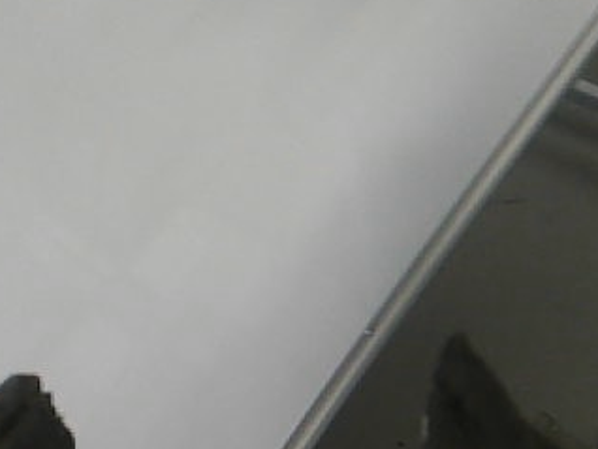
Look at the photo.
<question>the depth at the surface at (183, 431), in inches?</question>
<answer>17.3 inches</answer>
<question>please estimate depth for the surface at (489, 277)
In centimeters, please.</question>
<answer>115.1 centimeters</answer>
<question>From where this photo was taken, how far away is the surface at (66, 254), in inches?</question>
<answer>15.4 inches</answer>
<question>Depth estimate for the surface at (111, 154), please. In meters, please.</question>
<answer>0.396 meters</answer>
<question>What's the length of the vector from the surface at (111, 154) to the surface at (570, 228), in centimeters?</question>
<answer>88.9 centimeters</answer>
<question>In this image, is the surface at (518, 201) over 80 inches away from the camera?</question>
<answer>no</answer>
